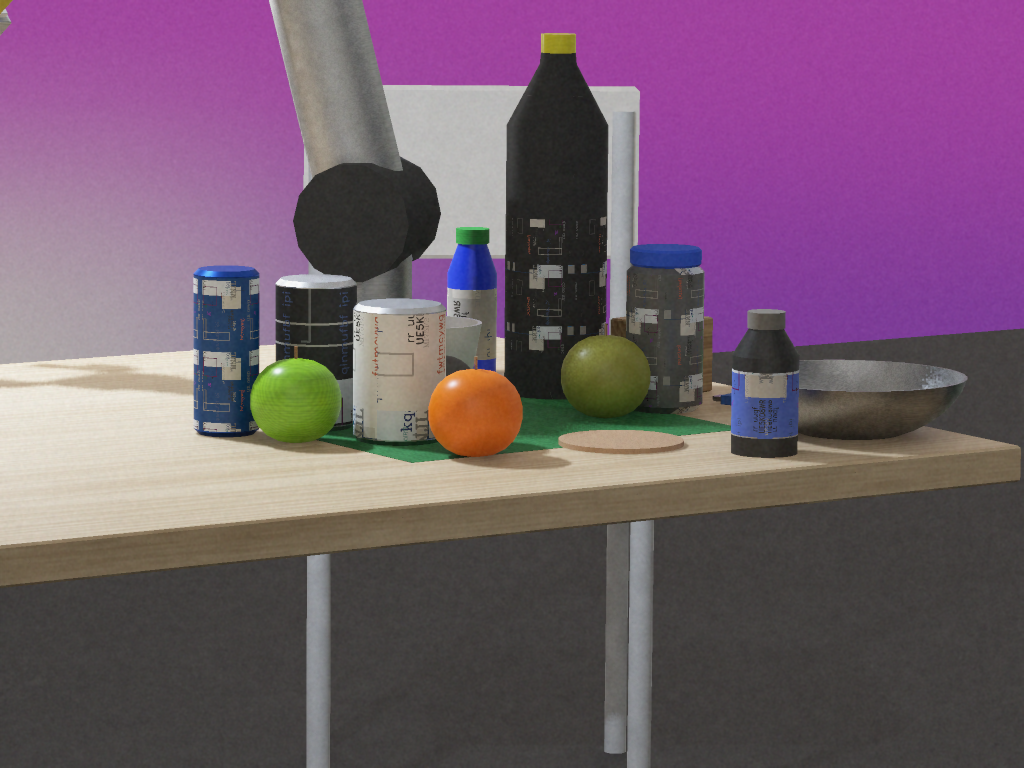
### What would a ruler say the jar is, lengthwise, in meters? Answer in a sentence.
The longest visible dimension of the jar is 0.14 m.

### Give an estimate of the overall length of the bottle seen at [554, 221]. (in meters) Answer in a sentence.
Tip to tip, the bottle seen at [554, 221] measures about 0.31 m.

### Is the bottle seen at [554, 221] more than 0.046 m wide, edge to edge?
yes

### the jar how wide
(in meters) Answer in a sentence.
The breadth of the jar is about 0.06 m.

